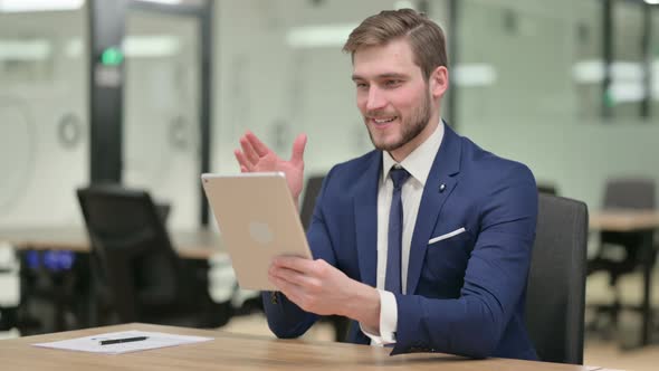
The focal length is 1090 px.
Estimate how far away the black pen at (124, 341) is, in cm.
216.2
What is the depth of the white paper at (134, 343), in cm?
216.8
